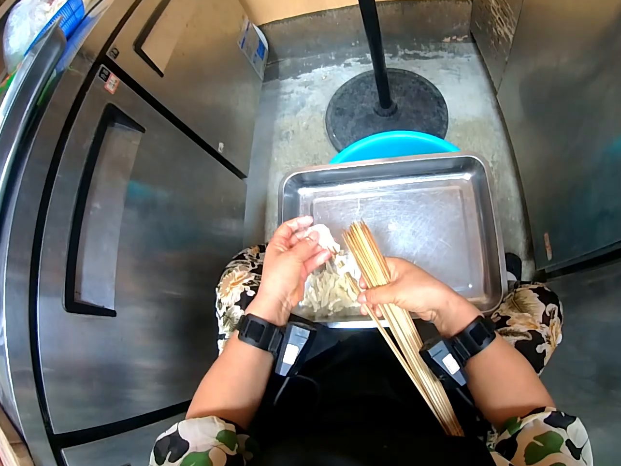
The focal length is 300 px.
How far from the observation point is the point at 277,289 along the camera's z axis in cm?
36.1

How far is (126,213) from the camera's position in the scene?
42.0 cm

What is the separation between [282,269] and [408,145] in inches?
13.79

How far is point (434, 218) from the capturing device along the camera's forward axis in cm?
50.6

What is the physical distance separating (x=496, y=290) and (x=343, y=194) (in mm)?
333

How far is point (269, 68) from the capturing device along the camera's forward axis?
3.663 ft

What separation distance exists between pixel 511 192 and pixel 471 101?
1.286 ft

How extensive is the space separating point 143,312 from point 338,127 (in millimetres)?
809

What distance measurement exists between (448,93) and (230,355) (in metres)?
1.094

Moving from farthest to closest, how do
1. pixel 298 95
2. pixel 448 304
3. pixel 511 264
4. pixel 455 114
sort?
pixel 298 95 → pixel 455 114 → pixel 511 264 → pixel 448 304

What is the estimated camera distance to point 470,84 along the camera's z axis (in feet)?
3.053

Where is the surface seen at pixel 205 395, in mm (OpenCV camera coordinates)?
(-130, 192, 303)

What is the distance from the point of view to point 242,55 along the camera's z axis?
777 mm

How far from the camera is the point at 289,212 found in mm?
571

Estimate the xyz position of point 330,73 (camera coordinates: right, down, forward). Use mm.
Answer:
(65, -649, 1086)

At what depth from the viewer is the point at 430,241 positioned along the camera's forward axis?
1.639 feet

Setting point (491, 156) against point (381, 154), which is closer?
point (381, 154)

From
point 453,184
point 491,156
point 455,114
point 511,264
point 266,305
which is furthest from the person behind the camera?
point 455,114

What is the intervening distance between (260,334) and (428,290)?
205 mm

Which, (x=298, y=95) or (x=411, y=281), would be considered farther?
(x=298, y=95)

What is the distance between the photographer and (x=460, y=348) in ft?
0.979

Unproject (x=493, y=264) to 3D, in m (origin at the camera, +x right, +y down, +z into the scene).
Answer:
(0.302, 0.056, 0.427)

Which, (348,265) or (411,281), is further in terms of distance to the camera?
(348,265)
